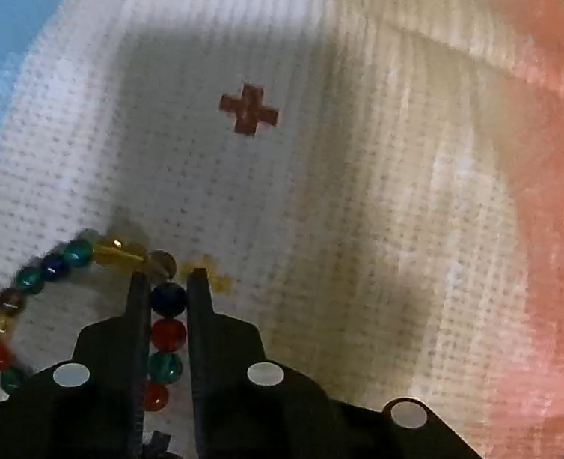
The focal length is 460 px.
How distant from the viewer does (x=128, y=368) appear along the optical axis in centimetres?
8.3

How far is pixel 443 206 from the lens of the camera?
15.8 cm

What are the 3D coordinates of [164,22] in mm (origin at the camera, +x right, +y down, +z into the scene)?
(-42, -77, 156)

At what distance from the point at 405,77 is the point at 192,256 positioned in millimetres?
105

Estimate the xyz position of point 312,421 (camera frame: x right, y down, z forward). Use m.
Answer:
(0.006, 0.032, 0.073)

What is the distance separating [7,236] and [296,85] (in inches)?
4.38

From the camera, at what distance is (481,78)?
0.18 m

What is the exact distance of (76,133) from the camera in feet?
0.46

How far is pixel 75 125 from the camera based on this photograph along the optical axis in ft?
0.46

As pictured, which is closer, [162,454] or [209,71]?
[162,454]

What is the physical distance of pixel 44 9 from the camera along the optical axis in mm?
150

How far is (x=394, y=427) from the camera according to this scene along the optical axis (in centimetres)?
7.2

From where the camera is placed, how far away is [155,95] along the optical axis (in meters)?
0.15

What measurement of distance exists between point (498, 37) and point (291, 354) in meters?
0.17

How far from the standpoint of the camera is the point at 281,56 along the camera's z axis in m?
0.16

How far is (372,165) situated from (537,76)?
4.32 inches

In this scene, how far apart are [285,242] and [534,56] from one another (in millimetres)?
159

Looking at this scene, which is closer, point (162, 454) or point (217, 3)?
point (162, 454)

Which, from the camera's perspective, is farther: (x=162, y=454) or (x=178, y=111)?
(x=178, y=111)

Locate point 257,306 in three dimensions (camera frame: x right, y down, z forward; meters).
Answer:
(-0.007, 0.023, 0.138)
